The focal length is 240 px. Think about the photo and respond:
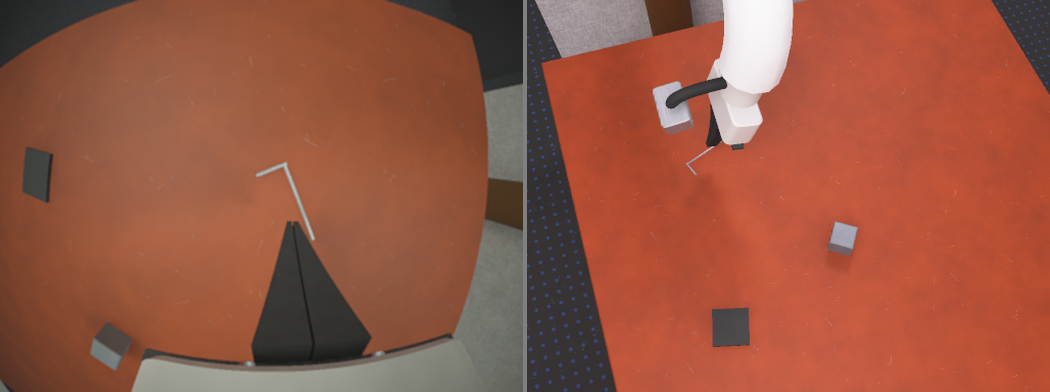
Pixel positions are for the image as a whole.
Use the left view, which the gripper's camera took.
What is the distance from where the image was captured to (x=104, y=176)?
0.166 metres

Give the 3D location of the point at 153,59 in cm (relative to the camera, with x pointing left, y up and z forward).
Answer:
(8.9, 10.9, 15.4)

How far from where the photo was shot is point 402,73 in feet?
0.527

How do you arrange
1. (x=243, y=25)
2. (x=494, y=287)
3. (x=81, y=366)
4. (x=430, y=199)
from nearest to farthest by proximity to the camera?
1. (x=243, y=25)
2. (x=430, y=199)
3. (x=81, y=366)
4. (x=494, y=287)

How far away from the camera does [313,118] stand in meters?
0.165

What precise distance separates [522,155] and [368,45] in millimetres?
448

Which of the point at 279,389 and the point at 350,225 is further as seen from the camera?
the point at 350,225

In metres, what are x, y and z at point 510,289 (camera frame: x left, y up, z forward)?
(-0.536, -0.205, 0.273)

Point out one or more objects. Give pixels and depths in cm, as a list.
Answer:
- hex key [293,189]: 16.9 cm
- block [110,345]: 16.2 cm
- tile [37,173]: 15.8 cm

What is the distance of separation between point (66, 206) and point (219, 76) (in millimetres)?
179

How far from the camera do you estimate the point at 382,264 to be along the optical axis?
184 millimetres

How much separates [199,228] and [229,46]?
0.142m

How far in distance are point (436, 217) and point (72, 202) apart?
0.339m

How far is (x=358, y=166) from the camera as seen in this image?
6.74 inches

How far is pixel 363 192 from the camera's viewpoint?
6.86 inches

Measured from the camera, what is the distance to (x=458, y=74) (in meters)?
0.160

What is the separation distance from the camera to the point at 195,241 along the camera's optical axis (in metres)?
0.176

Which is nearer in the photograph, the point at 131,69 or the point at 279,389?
the point at 279,389
